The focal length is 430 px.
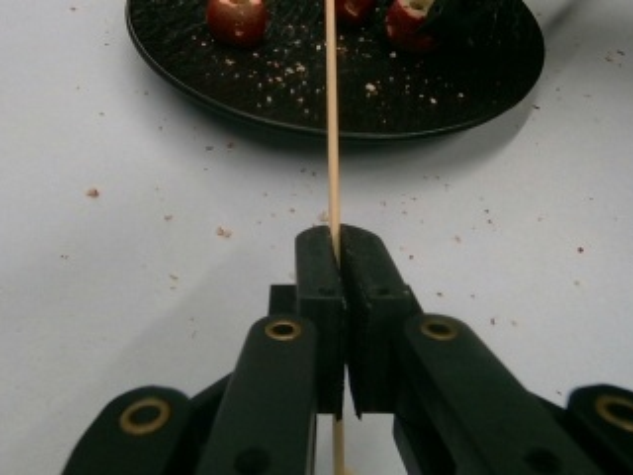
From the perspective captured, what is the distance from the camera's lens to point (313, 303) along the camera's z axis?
3.06 inches

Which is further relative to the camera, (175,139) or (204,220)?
(175,139)

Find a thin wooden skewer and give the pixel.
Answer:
(331, 127)

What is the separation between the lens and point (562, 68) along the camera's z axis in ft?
0.816

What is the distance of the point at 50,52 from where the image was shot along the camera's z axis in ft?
0.686

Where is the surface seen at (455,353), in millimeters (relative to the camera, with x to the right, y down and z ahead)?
(21, 17, 65)

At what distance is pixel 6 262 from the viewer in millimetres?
139

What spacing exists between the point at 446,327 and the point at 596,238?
137mm

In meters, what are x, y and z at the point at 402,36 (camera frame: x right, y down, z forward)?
(0.042, -0.100, 0.216)

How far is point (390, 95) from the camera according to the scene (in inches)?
7.77

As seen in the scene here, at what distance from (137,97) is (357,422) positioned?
0.169m

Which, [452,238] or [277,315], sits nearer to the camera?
[277,315]

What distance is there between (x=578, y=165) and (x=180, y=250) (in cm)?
17.8

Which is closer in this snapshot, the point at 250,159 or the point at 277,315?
the point at 277,315

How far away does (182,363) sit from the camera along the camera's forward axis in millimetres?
127

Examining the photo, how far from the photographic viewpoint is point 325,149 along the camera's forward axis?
18.9 cm

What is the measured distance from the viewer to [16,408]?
0.373 ft

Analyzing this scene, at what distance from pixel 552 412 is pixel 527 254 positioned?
0.379 ft
